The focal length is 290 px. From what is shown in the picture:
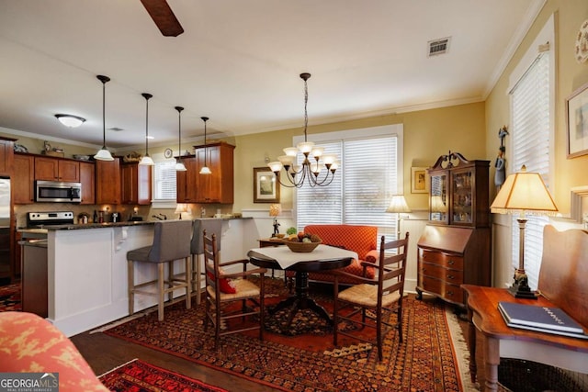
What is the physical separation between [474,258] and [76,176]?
7181 mm

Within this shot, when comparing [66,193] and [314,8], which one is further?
[66,193]

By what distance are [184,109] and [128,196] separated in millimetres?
3286

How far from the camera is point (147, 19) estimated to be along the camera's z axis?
2223 mm

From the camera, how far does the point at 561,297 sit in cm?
147

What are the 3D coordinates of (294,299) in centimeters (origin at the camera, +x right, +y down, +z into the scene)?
(1, 113, 317)

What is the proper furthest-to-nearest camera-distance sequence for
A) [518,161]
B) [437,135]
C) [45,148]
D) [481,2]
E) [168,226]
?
[45,148] → [437,135] → [168,226] → [518,161] → [481,2]

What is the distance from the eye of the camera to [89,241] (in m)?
3.01

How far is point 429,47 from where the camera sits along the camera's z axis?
264cm

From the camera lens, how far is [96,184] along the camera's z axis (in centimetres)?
641

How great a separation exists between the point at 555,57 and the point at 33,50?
13.5ft

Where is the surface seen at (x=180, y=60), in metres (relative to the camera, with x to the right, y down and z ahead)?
(-1.11, -1.33, 2.85)

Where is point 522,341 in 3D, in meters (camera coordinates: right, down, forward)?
(0.98, 0.62, 1.24)

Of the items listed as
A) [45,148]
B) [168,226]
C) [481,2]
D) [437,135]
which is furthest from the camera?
[45,148]

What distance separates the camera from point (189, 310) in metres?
3.46

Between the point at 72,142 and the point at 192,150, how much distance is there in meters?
2.68

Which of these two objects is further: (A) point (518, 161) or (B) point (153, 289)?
(B) point (153, 289)

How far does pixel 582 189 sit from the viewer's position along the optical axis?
149cm

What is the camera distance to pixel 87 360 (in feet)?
7.91

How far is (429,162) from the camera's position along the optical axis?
4117 mm

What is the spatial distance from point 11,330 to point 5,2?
2.45 metres

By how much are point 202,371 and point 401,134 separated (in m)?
3.78

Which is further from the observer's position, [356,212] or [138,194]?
[138,194]
